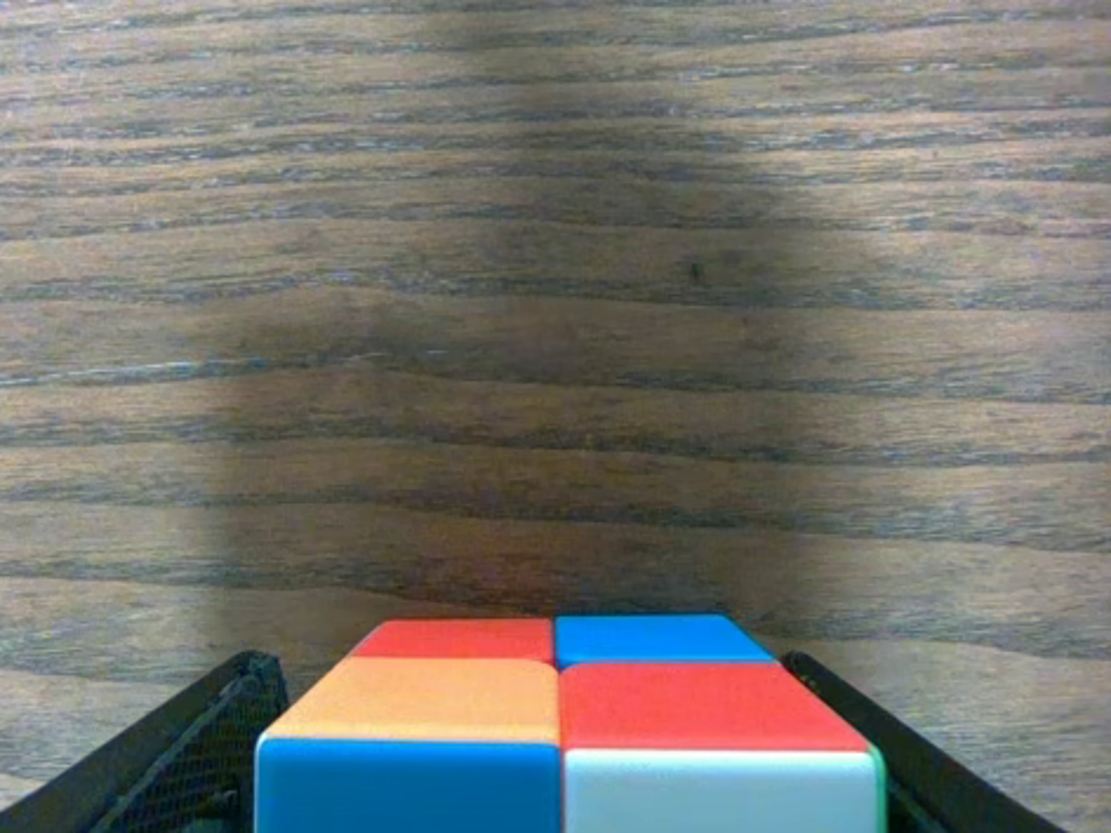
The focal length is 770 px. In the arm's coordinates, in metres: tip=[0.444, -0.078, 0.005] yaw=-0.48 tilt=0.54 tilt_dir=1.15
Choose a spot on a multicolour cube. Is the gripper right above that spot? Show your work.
Multicolour cube: pixel (563, 716)
Where the gripper would land: (500, 695)
Error right in the image: about 0.007 m
Error up in the image: about 0.006 m (measured in the arm's xy plane; from this camera angle, the point appears below the landing spot)
Image right, in the arm's axes = (cos(yaw), sin(yaw)) = (cos(-0.48), sin(-0.48)) = (0.887, -0.462)
Image up, in the arm's axes = (-sin(yaw), cos(yaw)) = (0.462, 0.887)
Move = error right * image right + error up * image up = 0.007 * (0.887, -0.462) + 0.006 * (0.462, 0.887) = (0.009, 0.002) m
Goal = tip + move = (0.444, -0.078) + (0.009, 0.002) = (0.453, -0.076) m
Length of the move = sqrt(0.009^2 + 0.002^2) = 0.009 m
Lined up (within 0.02 m)? 0.009 < 0.02, so yes
